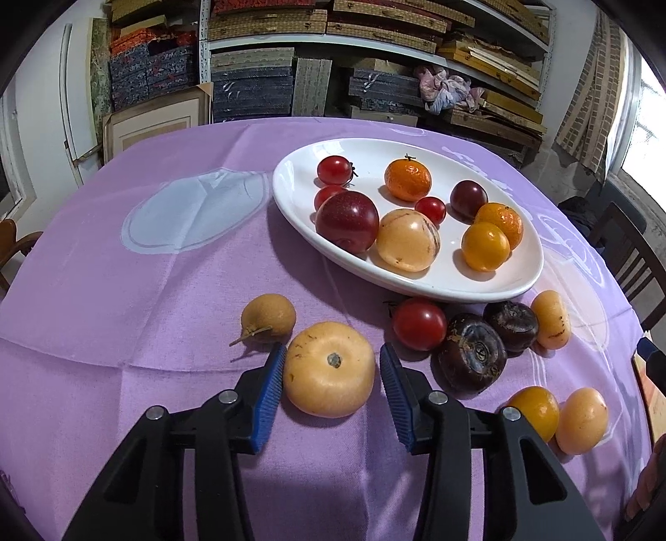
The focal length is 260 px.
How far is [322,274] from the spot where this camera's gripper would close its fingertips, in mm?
64

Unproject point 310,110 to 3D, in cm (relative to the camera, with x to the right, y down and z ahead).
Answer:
(-12.0, -86.7, 106.4)

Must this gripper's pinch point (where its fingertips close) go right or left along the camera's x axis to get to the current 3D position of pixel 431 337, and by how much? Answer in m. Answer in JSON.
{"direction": "right", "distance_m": 0.052}

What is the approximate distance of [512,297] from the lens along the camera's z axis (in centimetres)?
13.3

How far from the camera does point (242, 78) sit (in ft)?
2.82

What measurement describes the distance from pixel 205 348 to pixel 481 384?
0.514ft

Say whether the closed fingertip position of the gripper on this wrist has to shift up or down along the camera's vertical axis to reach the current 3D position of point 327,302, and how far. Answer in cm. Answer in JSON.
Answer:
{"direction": "up", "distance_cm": 2.3}

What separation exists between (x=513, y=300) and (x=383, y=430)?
0.15m

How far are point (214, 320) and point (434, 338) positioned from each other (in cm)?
12.8

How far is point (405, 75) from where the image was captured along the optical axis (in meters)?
1.01

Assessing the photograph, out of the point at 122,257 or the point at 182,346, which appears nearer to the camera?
the point at 182,346

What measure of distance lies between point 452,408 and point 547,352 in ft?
0.50

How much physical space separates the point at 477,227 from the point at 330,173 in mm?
142

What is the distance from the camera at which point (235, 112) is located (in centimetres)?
98.6

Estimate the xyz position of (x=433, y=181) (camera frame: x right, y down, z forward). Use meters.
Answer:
(0.123, -0.129, 0.286)

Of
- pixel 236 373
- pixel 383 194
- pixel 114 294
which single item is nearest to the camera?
pixel 236 373

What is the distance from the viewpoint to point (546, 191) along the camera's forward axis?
1.17 metres

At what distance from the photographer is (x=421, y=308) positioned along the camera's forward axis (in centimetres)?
13.1

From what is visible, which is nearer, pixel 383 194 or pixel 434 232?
pixel 434 232

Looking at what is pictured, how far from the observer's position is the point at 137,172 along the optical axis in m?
0.29

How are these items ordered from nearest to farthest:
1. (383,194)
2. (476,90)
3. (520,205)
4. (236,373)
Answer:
1. (236,373)
2. (383,194)
3. (520,205)
4. (476,90)

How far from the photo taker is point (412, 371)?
0.306 ft

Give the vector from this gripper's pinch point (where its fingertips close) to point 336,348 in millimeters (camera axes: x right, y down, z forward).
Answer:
(1, -7, -24)

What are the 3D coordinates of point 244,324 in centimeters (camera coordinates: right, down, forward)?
(-4.7, 2.1, 12.8)

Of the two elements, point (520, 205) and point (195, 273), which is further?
point (520, 205)

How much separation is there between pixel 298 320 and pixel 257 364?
0.04 m

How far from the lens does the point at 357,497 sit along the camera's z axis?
88 mm
